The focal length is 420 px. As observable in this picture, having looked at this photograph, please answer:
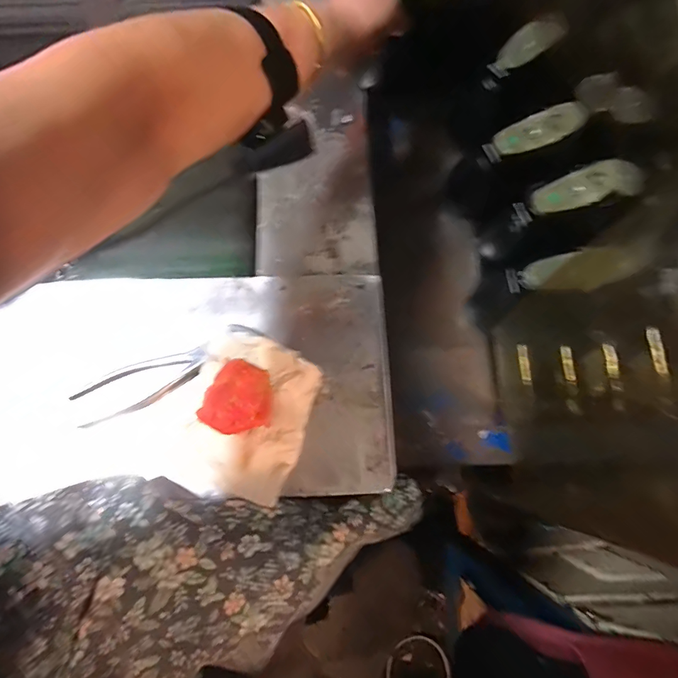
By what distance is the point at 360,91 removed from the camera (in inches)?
21.29

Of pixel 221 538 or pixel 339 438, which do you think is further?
pixel 339 438

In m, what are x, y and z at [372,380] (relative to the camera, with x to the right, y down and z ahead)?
(0.033, 0.042, 0.420)

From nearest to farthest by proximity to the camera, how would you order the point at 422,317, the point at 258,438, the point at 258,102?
the point at 258,102, the point at 258,438, the point at 422,317

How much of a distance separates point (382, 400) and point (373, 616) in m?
0.741

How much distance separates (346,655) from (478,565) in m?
0.339

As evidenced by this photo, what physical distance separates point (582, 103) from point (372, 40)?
245 mm

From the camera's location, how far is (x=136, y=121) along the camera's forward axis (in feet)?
0.729

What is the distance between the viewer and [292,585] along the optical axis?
0.337 m

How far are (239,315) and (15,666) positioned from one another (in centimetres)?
32.3

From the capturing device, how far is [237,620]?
0.322 metres

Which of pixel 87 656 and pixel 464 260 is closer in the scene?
pixel 87 656

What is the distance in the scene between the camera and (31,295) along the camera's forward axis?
0.425 meters

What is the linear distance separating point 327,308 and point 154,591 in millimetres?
287

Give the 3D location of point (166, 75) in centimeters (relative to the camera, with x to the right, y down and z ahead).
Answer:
(-9.3, -14.2, 22.5)

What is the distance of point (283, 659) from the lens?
108.1 cm

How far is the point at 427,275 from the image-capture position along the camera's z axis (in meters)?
0.540

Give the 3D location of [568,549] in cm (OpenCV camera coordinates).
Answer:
(39.9, 36.6, 72.7)

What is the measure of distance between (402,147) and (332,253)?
0.749 ft

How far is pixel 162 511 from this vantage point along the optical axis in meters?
0.334

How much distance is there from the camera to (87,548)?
326 mm

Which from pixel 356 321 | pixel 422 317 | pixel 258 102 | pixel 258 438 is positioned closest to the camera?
pixel 258 102

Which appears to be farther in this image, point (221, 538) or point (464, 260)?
point (464, 260)
